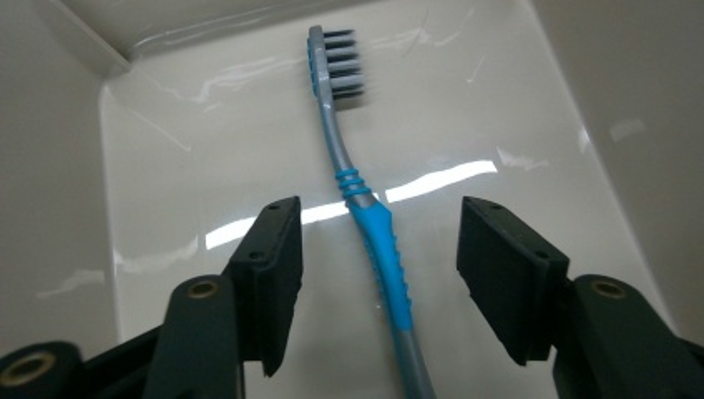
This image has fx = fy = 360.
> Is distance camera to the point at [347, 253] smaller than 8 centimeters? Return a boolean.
False
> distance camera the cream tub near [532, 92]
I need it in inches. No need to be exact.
Estimated at 5 inches.
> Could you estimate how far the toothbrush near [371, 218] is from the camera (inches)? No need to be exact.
The toothbrush near [371, 218] sits about 4 inches away.
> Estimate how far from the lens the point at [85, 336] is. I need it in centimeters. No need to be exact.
Estimated at 11 centimeters.
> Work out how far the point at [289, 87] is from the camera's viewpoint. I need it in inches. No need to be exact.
That's 5 inches.
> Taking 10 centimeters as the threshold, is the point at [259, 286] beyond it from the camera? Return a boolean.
False
